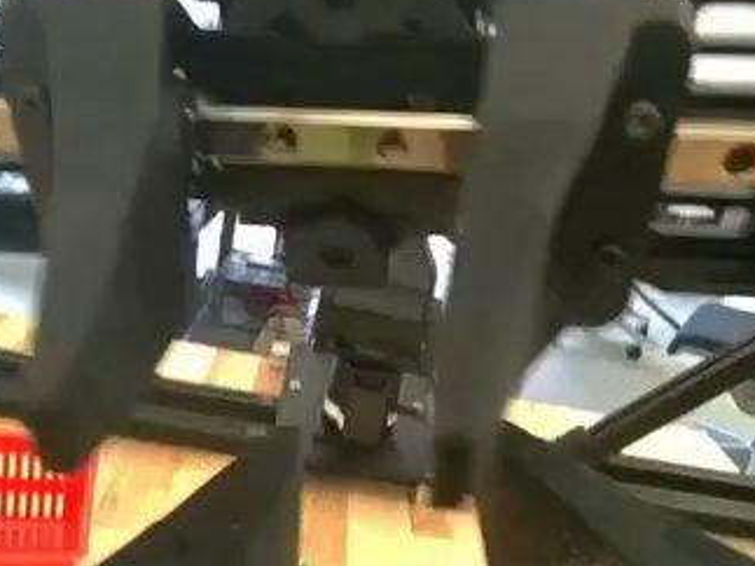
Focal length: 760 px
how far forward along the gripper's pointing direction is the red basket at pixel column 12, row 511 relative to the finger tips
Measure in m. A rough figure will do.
I'd say 0.29 m.
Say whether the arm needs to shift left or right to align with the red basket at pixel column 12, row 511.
For the red basket at pixel column 12, row 511, it's left.
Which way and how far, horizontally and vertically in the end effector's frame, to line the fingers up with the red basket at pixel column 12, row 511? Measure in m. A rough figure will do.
Move the gripper 0.20 m left and 0.20 m down.
